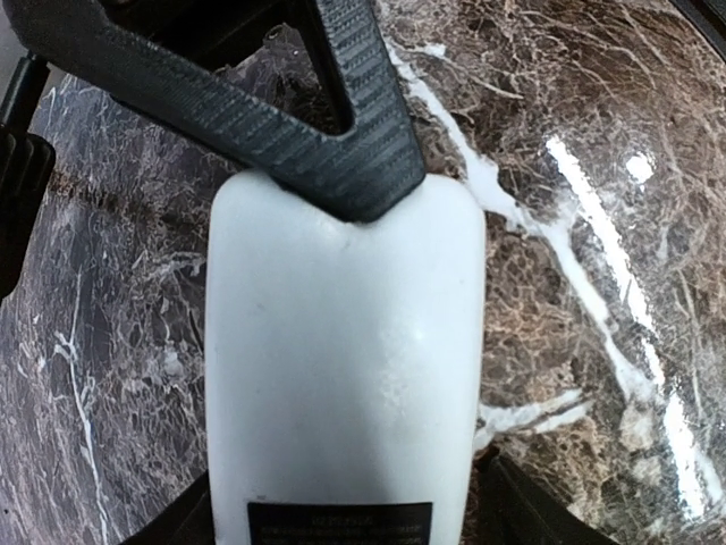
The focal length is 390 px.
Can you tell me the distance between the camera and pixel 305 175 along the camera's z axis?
61 mm

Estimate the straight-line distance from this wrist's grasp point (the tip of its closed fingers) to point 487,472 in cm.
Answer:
3.6

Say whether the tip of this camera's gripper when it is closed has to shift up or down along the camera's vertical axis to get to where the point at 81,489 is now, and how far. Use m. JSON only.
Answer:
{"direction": "down", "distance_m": 0.069}

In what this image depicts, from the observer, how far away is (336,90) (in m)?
0.062

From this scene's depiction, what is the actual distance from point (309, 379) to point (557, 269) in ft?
0.247

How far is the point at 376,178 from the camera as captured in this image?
0.062 metres

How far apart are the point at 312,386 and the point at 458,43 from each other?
0.409 ft

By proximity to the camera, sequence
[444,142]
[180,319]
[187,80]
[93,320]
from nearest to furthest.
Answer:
1. [187,80]
2. [444,142]
3. [180,319]
4. [93,320]

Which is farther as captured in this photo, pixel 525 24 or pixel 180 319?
pixel 180 319

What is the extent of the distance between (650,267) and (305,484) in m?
0.104

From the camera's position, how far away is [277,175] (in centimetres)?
6.2

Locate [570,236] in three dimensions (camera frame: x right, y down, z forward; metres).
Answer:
(0.061, -0.011, 0.098)

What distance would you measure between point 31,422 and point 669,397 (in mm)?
338

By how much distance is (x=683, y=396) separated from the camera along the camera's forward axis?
0.256 feet

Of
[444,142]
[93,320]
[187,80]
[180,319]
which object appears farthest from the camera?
[93,320]

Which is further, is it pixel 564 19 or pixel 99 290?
pixel 99 290

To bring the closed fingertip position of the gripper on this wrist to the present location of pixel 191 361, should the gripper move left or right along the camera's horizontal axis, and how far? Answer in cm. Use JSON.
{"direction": "left", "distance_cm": 6.5}

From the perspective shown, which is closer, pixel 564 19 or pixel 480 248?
pixel 480 248

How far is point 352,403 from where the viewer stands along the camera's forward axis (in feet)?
0.211

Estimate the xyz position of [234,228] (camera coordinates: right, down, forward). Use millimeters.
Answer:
(-21, -8, 66)

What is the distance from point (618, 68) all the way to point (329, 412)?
0.136m

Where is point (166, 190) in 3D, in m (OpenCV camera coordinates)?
(-0.086, -0.038, 0.162)

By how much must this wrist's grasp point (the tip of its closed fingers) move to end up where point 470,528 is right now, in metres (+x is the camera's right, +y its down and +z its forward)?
(0.032, 0.021, 0.002)

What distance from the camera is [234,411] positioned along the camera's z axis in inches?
2.59

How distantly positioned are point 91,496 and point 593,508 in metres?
0.233

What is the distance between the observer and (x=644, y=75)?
93 millimetres

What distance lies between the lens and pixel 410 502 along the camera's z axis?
0.063 meters
